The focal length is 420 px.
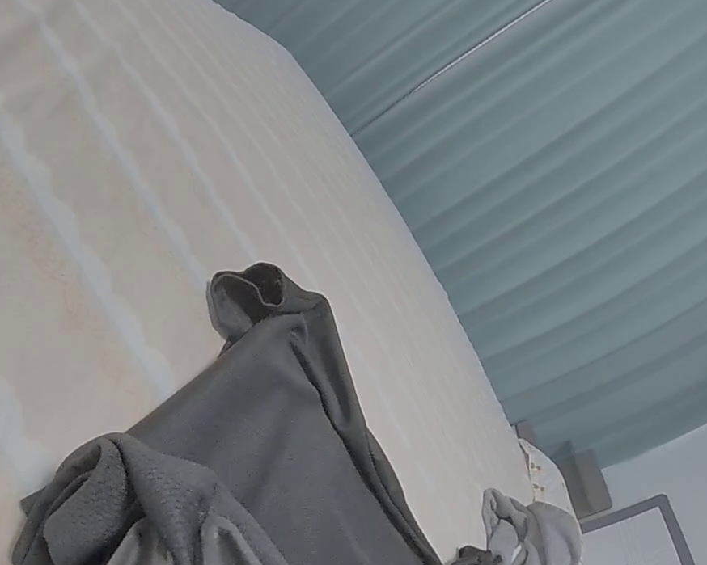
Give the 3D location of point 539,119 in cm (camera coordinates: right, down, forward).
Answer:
(67.3, -55.2, 146.4)

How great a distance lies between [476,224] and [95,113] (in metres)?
1.506

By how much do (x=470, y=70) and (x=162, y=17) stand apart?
1.281 meters

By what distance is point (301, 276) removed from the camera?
0.372m

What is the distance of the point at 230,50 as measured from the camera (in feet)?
2.023

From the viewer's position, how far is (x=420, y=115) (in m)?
1.528

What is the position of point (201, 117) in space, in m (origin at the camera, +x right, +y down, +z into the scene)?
(-0.131, -0.155, 0.356)

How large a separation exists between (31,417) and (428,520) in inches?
15.03

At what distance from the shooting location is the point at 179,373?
18.4 cm

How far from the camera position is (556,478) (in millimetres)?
1280

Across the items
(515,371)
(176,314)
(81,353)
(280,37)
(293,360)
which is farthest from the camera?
(515,371)

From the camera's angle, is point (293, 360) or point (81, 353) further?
point (293, 360)

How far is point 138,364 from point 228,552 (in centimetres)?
11.9

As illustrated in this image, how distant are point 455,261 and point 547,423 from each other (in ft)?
2.684

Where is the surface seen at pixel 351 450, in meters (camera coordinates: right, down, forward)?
(0.003, 0.118, 0.293)

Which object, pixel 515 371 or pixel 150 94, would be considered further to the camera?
pixel 515 371

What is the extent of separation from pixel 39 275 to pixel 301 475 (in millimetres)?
176

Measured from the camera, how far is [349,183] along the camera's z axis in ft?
2.621

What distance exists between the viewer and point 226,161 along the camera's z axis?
356 mm

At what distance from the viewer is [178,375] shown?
183 millimetres

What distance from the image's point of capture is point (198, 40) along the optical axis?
1.625 feet

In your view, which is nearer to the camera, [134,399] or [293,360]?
[134,399]

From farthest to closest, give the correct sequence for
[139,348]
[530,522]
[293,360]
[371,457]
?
[530,522], [371,457], [293,360], [139,348]
